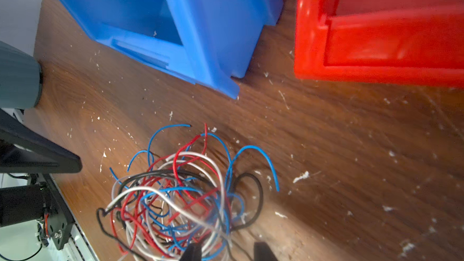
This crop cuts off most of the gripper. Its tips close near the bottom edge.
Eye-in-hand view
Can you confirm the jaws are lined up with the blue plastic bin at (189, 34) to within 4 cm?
no
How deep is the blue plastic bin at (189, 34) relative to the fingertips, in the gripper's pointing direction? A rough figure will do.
4 cm
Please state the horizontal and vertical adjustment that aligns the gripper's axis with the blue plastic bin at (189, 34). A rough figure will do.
2 cm to the left, then 10 cm up
